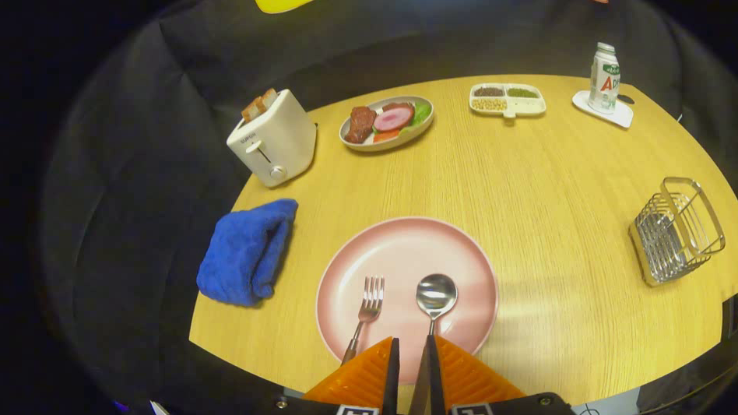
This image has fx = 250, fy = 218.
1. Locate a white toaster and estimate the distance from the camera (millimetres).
<272, 140>, 416 mm
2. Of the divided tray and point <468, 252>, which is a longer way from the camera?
The divided tray.
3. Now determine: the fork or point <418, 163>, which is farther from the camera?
Point <418, 163>.
